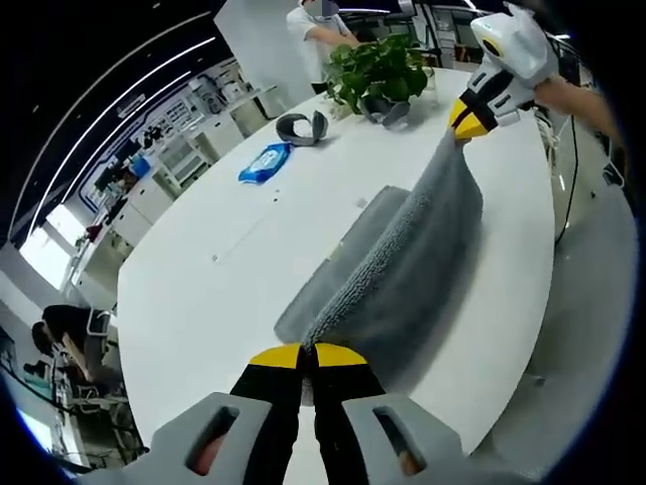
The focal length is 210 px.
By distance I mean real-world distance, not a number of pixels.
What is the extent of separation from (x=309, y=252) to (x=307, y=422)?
27.6 centimetres

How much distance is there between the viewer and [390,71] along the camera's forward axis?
1.459 feet

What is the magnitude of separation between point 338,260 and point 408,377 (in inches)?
8.13

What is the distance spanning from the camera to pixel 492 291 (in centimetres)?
21.9

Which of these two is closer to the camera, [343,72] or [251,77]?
[343,72]

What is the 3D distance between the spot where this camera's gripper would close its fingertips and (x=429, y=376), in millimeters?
192

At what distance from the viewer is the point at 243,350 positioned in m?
0.30

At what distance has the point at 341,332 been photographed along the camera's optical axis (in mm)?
126

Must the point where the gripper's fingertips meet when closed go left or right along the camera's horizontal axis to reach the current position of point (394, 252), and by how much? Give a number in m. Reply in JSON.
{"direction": "right", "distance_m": 0.058}

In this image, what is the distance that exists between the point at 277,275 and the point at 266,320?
0.274 feet

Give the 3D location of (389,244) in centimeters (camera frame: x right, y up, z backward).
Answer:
(5.1, 0.1, -14.1)

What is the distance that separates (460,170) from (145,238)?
42.63 inches

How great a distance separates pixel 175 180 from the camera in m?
2.06

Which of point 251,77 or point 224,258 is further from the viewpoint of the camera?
point 251,77

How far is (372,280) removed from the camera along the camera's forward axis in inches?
5.20

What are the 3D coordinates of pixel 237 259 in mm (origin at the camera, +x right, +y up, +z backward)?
(-163, -28, -429)

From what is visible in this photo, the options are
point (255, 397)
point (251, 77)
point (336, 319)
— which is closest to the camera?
point (255, 397)

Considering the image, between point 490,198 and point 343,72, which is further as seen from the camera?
point 343,72

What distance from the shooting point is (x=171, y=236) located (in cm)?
62.5

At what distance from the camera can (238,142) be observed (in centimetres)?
237.2

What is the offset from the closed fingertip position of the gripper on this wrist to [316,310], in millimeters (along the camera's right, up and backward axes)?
(4, -44, -178)

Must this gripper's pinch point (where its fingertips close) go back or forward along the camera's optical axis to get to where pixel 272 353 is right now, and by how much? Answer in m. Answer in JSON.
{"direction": "back", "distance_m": 0.031}

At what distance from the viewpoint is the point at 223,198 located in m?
0.62

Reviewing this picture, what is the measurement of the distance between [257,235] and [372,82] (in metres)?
0.57

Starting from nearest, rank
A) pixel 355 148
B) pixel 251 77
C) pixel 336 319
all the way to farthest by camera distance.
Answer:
pixel 336 319, pixel 355 148, pixel 251 77

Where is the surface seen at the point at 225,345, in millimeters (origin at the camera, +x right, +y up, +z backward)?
(-154, -170, -317)

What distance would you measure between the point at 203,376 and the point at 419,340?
35.5cm
